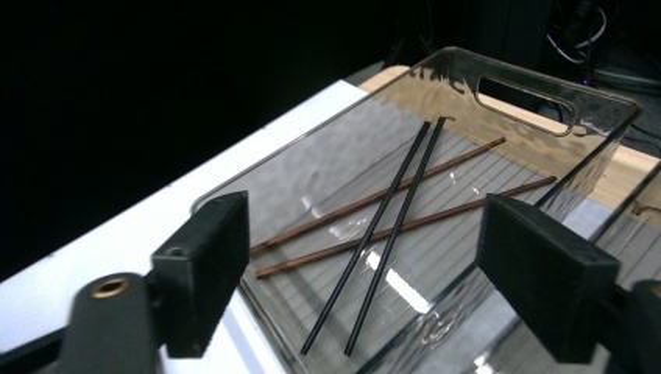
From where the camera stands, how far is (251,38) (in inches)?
35.64

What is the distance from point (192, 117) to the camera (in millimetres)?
884

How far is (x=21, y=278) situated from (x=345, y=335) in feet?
1.044

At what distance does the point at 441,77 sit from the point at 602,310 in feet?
0.950

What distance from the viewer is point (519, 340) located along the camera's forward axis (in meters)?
0.201

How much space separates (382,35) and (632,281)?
46.65 inches

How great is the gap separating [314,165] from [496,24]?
1.123 m

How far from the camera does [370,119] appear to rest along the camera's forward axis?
29.3 centimetres

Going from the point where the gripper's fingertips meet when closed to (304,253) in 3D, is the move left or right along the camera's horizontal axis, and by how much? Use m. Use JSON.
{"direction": "left", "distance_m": 0.029}

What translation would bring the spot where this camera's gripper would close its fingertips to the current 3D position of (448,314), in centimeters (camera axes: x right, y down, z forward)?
(5.3, 6.0, 6.5)

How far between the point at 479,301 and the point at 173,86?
0.838 meters

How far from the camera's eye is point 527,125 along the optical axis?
0.282 metres

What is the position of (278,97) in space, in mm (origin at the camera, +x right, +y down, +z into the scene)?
(-158, -271, 1026)

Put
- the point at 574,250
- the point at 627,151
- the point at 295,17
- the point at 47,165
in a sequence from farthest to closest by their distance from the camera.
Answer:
the point at 295,17, the point at 47,165, the point at 627,151, the point at 574,250

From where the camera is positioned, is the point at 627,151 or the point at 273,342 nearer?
the point at 273,342

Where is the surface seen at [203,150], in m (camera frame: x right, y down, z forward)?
(-0.350, -0.101, 0.934)

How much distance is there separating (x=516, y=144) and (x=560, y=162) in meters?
0.039

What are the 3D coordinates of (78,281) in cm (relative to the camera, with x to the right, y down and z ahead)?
(-22.6, 8.5, 30.2)

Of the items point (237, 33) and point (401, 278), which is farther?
point (237, 33)

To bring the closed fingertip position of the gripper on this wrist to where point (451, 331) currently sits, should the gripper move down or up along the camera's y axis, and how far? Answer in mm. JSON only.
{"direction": "down", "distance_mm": 84}

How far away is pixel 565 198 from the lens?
0.208 metres

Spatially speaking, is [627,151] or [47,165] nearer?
[627,151]

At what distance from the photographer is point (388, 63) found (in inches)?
50.34

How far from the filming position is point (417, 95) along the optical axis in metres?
0.315

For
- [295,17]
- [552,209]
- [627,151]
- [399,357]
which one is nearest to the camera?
[399,357]

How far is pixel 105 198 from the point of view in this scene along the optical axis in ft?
2.692

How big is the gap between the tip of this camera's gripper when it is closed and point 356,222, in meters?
0.174
